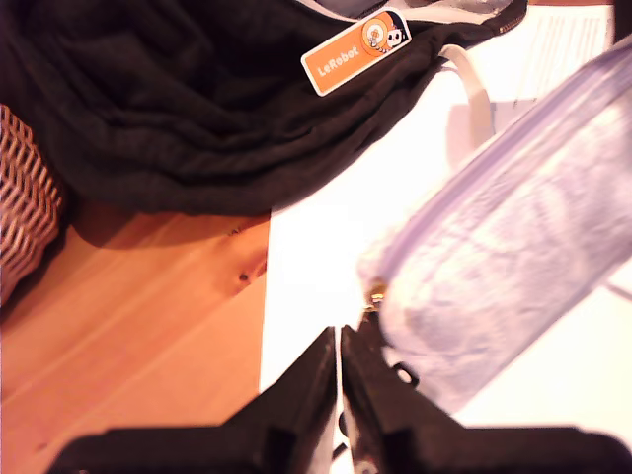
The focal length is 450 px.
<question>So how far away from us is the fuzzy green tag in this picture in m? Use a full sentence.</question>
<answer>I'd need a view that shows the fuzzy green tag, and this one doesn't.</answer>
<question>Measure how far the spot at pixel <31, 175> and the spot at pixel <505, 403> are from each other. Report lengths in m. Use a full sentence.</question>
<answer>The distance separating the spot at pixel <31, 175> and the spot at pixel <505, 403> is roughly 0.324 meters.</answer>
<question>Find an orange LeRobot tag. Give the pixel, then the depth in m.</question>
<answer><355, 50>, 0.379 meters</answer>
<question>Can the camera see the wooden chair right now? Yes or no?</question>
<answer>No</answer>
